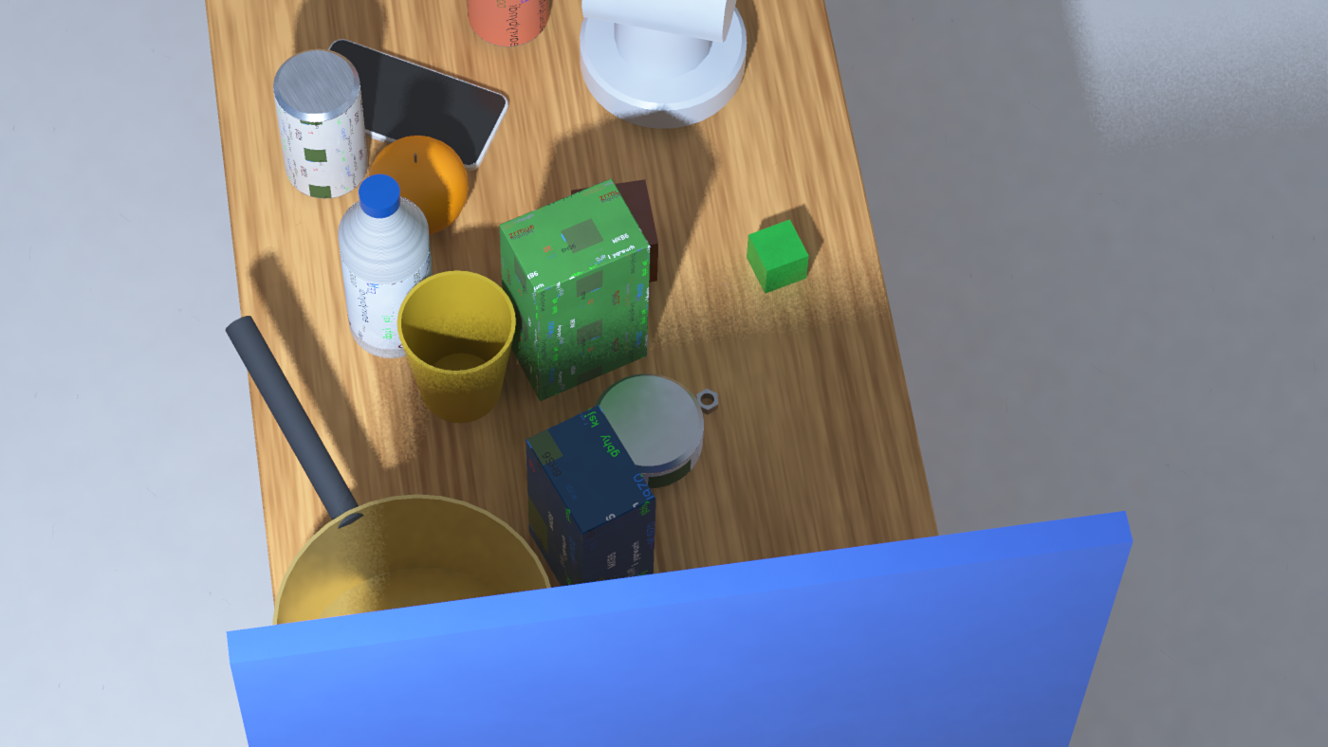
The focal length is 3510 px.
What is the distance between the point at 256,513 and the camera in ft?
10.866

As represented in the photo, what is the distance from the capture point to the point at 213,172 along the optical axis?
3.488 m

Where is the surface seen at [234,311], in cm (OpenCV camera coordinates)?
(-41.7, -6.0, 341.4)

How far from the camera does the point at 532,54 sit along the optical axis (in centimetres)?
284.4

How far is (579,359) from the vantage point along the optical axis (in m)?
2.665

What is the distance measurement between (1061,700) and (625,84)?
0.769 metres

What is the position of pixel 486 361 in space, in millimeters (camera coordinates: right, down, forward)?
(-137, -9, 2705)

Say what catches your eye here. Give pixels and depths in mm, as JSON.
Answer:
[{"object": "phone", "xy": [423, 103], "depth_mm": 2810}, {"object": "cup", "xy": [457, 342], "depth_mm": 2697}]

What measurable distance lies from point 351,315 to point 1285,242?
3.824ft

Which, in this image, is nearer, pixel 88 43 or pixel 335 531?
pixel 335 531

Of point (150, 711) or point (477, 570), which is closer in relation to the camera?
point (477, 570)

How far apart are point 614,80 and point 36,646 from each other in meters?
0.854

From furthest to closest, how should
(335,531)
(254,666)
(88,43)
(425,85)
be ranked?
(88,43)
(425,85)
(335,531)
(254,666)

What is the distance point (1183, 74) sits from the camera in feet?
11.692

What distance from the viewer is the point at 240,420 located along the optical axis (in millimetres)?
3358

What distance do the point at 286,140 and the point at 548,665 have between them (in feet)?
2.582

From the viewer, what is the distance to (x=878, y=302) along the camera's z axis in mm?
2741

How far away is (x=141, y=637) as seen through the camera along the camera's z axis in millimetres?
3250
